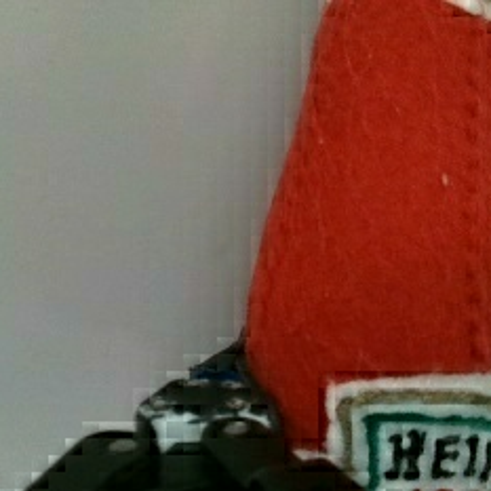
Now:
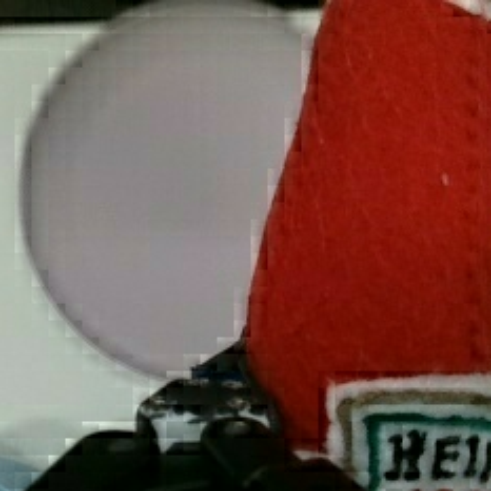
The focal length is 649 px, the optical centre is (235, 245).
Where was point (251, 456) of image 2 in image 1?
on the gripper
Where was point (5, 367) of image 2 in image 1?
out of view
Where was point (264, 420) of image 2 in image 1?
on the gripper
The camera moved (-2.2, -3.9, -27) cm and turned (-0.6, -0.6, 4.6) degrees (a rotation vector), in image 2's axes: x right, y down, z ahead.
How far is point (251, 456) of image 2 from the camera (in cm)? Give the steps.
Match in image 1: it moves with the camera, so can't triangulate
Depth by eye: about 10.0 cm
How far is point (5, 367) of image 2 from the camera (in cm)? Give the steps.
Match in image 1: out of view, so can't triangulate
Depth by eye: about 42.8 cm
